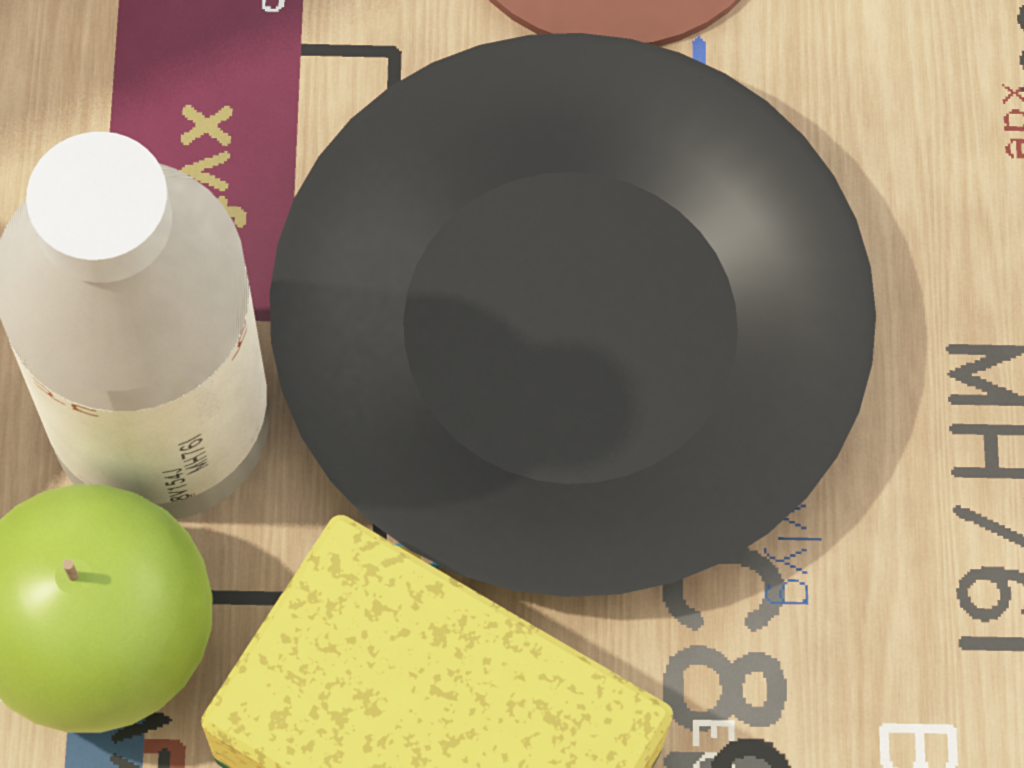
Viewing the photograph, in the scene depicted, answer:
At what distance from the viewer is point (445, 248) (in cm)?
74.1

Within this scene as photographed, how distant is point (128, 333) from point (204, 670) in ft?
0.404

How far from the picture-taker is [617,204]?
0.747 m

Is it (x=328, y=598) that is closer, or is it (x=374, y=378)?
(x=328, y=598)

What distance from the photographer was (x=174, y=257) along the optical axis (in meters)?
0.611

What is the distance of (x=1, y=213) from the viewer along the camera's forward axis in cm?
74.6

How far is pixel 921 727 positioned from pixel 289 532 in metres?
0.170

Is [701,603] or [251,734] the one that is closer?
[251,734]

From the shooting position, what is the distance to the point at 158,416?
2.112 feet

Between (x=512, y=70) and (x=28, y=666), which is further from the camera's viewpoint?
(x=512, y=70)

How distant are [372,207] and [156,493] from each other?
100mm

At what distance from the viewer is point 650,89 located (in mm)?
746

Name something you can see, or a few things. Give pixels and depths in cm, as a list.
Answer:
- sponge [417, 677]: 66.2 cm
- plate [572, 314]: 73.5 cm

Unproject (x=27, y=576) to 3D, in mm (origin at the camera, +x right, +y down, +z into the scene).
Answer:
(-115, 46, 654)

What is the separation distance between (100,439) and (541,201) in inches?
5.96

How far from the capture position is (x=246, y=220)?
0.747m

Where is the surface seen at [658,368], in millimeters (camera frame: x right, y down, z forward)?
(39, -4, 730)

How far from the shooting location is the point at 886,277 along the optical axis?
0.745 m
